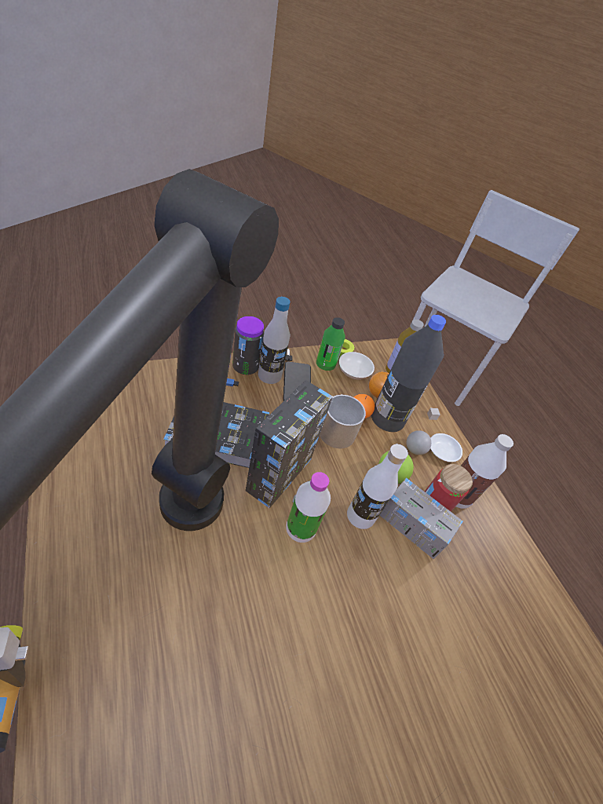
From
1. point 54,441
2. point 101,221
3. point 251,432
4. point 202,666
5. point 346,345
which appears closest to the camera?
point 54,441

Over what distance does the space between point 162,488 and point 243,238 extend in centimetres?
54.9

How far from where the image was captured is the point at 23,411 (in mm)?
385

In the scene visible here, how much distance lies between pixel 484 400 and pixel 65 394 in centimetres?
229.9

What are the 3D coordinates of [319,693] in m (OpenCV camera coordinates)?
(0.028, 0.456, 0.700)

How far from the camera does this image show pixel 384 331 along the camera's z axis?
2.610 m

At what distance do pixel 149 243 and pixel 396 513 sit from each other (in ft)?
8.241

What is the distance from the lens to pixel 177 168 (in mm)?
3421

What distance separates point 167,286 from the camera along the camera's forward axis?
0.434 metres

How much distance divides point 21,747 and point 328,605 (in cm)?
47.5

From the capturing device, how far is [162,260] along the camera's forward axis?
43.8 centimetres

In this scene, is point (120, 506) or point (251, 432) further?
point (251, 432)

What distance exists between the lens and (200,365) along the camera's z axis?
1.899 ft

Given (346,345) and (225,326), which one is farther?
(346,345)

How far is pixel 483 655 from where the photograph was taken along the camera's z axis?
0.781 metres

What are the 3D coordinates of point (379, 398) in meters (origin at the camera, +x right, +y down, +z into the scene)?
(0.184, -0.008, 1.054)

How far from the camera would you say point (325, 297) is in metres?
2.726
